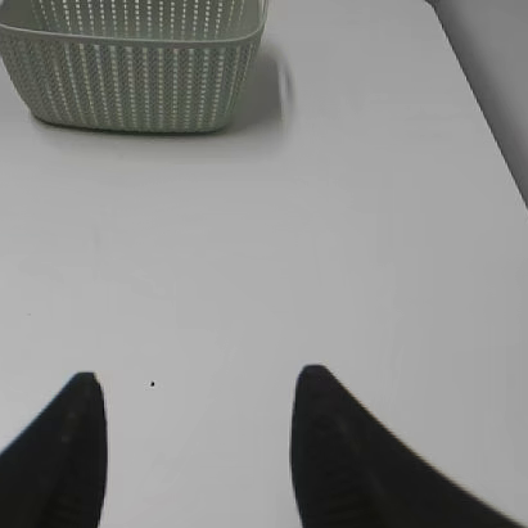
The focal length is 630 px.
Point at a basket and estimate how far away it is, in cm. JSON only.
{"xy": [112, 64], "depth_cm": 45.1}
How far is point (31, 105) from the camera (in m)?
0.50
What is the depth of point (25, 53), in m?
0.45
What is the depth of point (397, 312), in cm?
41.0
